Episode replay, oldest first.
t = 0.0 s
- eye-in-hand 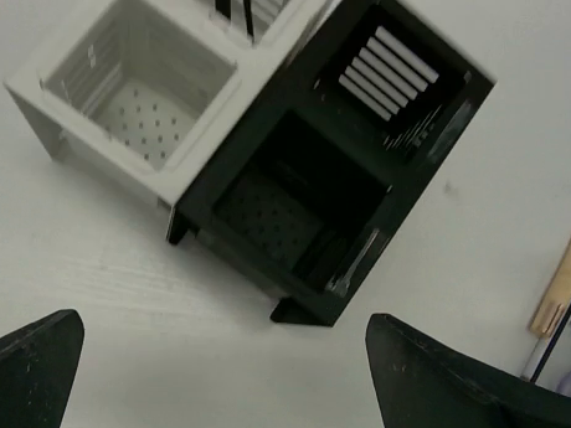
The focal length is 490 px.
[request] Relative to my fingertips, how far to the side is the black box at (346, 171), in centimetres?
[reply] 6.7 cm right
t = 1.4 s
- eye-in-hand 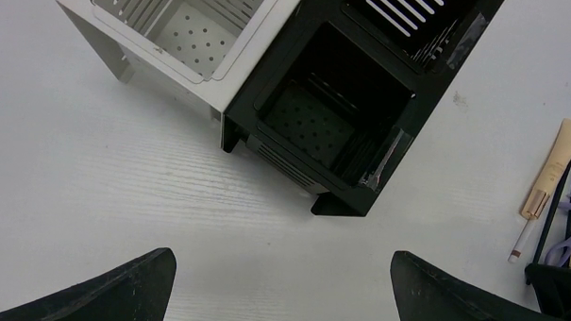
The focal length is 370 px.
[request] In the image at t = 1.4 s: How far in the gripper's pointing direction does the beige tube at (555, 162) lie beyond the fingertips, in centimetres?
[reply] Roughly 21.3 cm
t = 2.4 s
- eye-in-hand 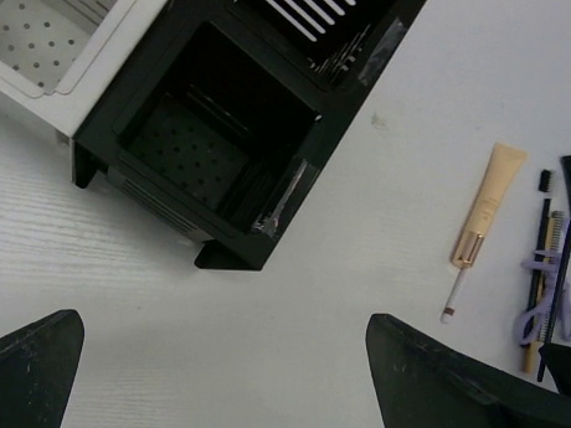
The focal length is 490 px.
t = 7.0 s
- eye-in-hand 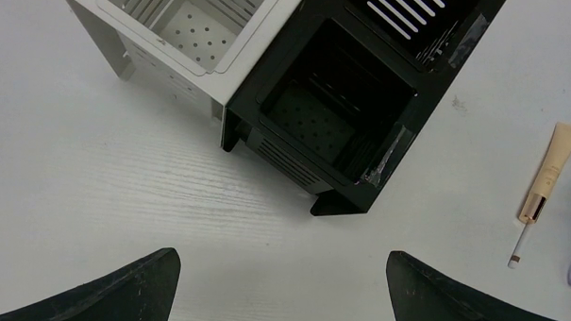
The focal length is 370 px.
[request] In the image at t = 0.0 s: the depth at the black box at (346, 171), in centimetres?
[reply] Roughly 29.1 cm
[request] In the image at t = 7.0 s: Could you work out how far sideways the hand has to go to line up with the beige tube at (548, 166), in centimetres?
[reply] 27.9 cm right
